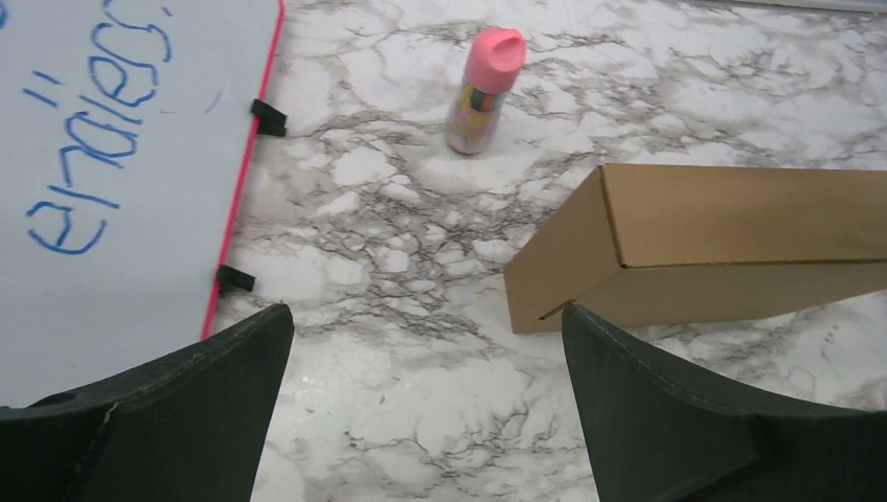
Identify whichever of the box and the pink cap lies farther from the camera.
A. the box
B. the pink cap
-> B
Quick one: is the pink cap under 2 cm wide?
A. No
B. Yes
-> A
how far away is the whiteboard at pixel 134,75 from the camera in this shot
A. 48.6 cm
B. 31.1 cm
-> B
